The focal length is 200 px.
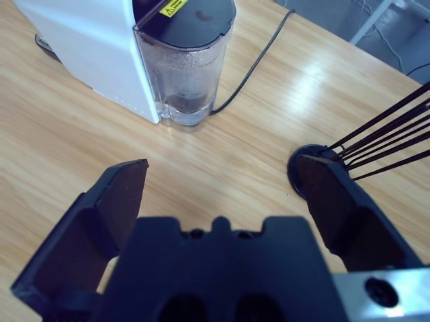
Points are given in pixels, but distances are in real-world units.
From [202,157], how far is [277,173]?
0.131 metres

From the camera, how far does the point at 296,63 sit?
0.421 meters

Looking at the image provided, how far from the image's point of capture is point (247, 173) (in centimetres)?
33.2

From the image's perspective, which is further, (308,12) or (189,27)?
(308,12)

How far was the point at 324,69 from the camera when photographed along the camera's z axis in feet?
1.403

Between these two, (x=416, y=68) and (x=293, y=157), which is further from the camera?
(x=416, y=68)

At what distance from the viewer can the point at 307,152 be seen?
1.150 ft

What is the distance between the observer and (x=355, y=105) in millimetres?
410

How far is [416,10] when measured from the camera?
2.060 metres

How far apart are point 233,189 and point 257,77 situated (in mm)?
234

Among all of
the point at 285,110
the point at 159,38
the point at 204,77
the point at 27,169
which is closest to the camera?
the point at 159,38

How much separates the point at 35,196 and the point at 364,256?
0.373m

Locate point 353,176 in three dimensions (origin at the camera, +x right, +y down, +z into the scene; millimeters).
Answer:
(238, 11, 358)

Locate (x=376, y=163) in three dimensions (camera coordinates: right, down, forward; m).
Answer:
(0.293, -0.014, 0.373)

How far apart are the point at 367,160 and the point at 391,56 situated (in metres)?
2.185

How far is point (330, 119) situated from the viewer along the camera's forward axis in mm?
390

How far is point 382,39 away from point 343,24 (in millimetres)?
413

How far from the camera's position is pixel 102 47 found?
0.712ft

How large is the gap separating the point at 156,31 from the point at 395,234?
0.221 m

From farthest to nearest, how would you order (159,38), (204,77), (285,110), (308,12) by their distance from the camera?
(308,12)
(285,110)
(204,77)
(159,38)

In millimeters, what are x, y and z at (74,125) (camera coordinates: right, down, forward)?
(-232, -71, 314)

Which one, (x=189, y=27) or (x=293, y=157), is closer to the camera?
(x=189, y=27)

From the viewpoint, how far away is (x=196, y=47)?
183 mm
